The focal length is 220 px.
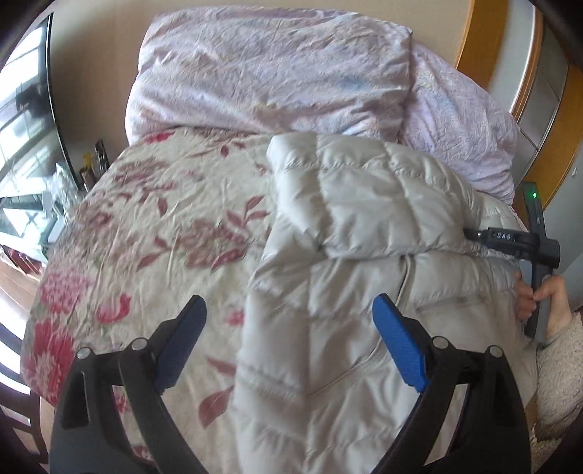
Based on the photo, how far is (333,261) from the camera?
0.641 ft

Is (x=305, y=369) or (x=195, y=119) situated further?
(x=195, y=119)

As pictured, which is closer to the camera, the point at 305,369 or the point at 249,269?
the point at 305,369

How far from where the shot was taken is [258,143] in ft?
1.273

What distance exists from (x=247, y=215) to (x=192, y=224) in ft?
0.221

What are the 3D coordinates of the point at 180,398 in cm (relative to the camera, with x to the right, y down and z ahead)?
(-8.3, 12.0, 12.1)

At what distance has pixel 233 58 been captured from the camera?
34.6 centimetres

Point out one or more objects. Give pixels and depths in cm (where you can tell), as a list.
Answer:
- knitted sleeve (558, 372)
- floral bedspread (157, 226): 23.0 cm

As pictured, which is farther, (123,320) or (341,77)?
(341,77)

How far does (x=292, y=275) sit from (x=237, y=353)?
79 millimetres

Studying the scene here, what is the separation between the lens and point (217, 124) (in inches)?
15.74

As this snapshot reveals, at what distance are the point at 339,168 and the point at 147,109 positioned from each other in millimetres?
398

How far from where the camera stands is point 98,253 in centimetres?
19.3

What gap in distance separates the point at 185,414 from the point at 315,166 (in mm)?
265

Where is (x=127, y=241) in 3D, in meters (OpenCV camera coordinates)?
(-0.189, 0.004, 0.210)

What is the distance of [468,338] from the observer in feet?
0.465

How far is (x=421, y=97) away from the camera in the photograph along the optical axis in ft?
1.229

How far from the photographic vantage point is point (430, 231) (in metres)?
0.196
